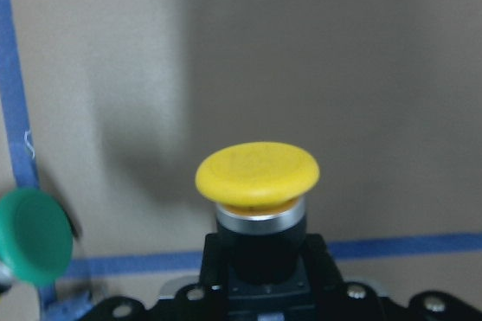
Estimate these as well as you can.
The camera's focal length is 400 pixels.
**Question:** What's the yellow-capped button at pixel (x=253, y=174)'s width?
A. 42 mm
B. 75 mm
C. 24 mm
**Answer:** A

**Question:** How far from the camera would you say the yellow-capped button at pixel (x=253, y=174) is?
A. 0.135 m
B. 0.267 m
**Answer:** A

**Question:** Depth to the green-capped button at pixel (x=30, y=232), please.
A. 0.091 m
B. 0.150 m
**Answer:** B

